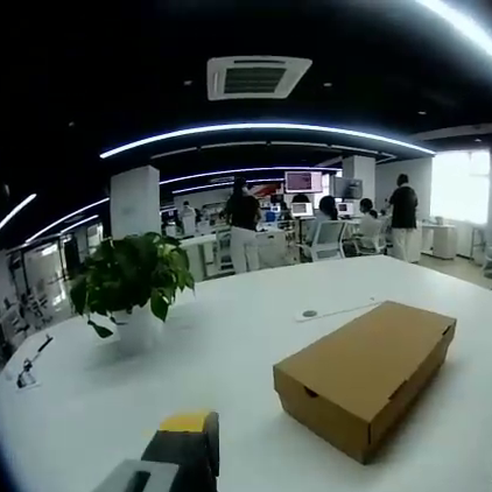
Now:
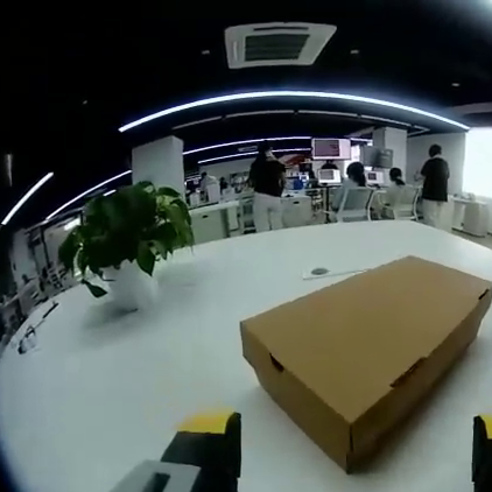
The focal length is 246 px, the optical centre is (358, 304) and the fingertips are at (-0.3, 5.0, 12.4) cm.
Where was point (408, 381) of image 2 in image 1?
[397, 396]
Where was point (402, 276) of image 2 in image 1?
[386, 320]
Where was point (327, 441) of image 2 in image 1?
[345, 442]
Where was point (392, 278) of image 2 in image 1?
[378, 322]
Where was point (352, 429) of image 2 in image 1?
[370, 427]
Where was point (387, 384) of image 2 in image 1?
[386, 397]
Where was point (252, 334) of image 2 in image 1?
[286, 373]
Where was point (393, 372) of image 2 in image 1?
[388, 390]
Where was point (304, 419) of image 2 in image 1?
[329, 429]
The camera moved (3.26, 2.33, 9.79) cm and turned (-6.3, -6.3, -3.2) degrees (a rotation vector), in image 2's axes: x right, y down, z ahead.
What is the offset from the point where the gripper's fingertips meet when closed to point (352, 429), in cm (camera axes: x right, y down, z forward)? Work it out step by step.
In image 1: (370, 427)
Lens distortion: large, but it has little effect on this depth
Corrected for the turn = (370, 427) rotated by (6.3, 6.3, 3.2) degrees = (390, 397)
Shift in x = 390 − 352 = 38 px
Pixels from centre = 390 − 358 = 32 px
Depth = (focal length × move right − pixels from centre × move ahead) / shift = (246 × 3.26 − 32 × 9.79) / 38 = (801.96 − 313.28) / 38 = 488.68 / 38 = 12.9 cm
Right of the camera ≈ -0.3 cm
Down from the camera ≈ 7.2 cm
From the fingertips = (right, down, depth) − fingertips = (-0.3, 7.2, 12.9) − (-0.3, 5.0, 12.4) = (0.0, 2.2, 0.5) cm
Would the fingertips close on that exact spot? no
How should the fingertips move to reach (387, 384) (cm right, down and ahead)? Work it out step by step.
In image 1: (386, 397)
Lens distortion: small
Corrected for the turn = (386, 397) rotated by (6.3, 6.3, 3.2) degrees = (408, 371)
Shift in x = 408 − 387 = 21 px
Pixels from centre = 408 − 358 = 50 px
Depth = (focal length × move right − pixels from centre × move ahead) / shift = (246 × 3.26 − 50 × 9.79) / 21 = (801.96 − 489.5) / 21 = 312.46 / 21 = 14.9 cm
Right of the camera ≈ 1.8 cm
Down from the camera ≈ 5.0 cm
From the fingertips = (right, down, depth) − fingertips = (1.8, 5.0, 14.9) − (-0.3, 5.0, 12.4) = (2.1, 0.0, 2.5) cm
Would the fingertips close on that exact spot? no
